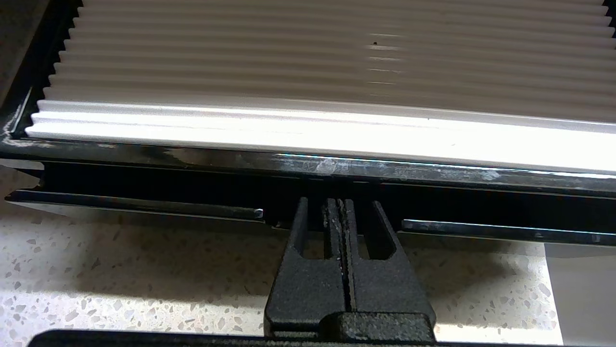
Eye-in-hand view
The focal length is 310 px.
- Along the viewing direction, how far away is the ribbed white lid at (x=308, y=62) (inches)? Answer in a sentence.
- In this image, the depth of the ribbed white lid at (x=308, y=62) is roughly 4.2 in.
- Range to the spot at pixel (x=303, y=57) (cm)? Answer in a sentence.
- The z-distance from the camera to the spot at pixel (x=303, y=57) is 10.7 cm.
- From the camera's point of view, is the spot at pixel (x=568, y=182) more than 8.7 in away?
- No.
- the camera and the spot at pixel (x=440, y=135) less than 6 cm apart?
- No.
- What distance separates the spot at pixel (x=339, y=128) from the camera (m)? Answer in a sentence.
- From the viewpoint of this photo, the spot at pixel (x=339, y=128) is 0.095 m away.
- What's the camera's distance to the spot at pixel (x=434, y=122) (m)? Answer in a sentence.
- The spot at pixel (x=434, y=122) sits 0.097 m from the camera.
